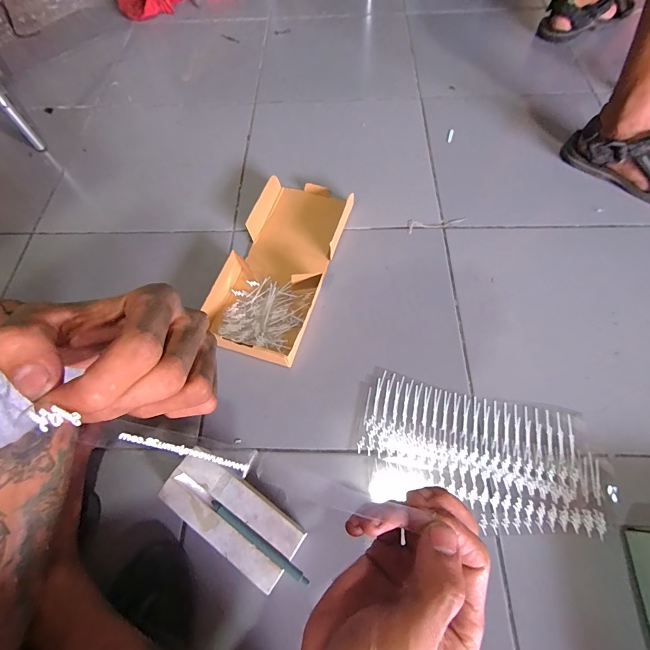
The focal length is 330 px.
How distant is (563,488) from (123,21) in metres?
1.52

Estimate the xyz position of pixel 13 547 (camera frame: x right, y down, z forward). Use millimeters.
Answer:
(-314, 225, 337)

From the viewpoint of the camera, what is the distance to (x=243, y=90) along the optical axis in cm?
83.1

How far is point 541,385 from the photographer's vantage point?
50.3 centimetres

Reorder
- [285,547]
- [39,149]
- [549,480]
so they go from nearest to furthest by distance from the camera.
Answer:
[285,547], [549,480], [39,149]

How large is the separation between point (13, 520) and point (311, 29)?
1.20m

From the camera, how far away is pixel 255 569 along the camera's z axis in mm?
382

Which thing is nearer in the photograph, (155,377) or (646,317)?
(155,377)

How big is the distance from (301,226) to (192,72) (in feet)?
1.99

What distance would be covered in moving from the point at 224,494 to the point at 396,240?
19.69 inches

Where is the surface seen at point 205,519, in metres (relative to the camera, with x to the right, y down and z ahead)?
(-0.145, 0.236, 0.406)

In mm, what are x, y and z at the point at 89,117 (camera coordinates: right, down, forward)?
(-571, -502, 810)

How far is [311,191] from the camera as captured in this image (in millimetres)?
666

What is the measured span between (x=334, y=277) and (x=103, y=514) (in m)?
0.48

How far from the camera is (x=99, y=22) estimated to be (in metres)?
0.99

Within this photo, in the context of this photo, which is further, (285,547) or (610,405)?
(610,405)

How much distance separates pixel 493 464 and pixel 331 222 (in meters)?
0.47

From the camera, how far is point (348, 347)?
0.55 m

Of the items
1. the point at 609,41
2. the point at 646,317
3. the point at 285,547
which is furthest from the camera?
the point at 609,41

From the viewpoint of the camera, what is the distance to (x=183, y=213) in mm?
681

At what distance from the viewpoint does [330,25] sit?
0.94m

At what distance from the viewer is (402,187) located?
26.40 inches

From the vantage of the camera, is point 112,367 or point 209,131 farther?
point 209,131
